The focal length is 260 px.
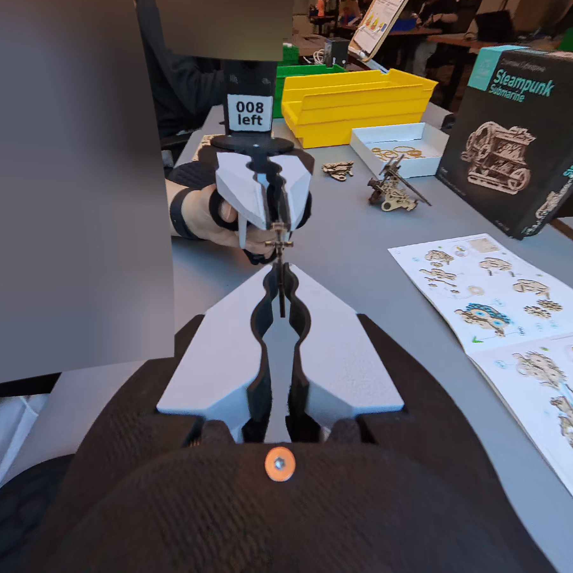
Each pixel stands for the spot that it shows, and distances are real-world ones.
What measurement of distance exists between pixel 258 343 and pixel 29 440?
9.35 inches

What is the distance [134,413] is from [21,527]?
17.8 centimetres

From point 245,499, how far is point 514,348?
0.277 m

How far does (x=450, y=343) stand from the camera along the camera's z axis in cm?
23.7

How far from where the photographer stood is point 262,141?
0.752ft

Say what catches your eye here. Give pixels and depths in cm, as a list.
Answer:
- instruction sheet [494,298]: 26.1 cm
- yellow bin [355,103]: 52.2 cm

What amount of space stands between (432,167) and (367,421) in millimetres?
519

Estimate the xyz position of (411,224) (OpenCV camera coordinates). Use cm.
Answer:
(17.8, -8.8, 36.6)

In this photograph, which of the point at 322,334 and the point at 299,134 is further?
the point at 299,134

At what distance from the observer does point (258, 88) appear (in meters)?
0.216

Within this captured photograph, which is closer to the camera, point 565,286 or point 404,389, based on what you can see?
point 404,389

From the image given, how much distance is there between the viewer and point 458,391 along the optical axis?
207mm

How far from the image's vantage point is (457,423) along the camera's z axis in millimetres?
61

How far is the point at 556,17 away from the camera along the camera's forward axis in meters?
4.588

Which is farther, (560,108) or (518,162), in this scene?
(518,162)

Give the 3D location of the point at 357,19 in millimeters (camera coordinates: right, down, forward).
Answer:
(1102, -4150, 3985)

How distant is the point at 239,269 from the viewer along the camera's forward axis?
317mm

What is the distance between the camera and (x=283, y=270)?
0.126 metres
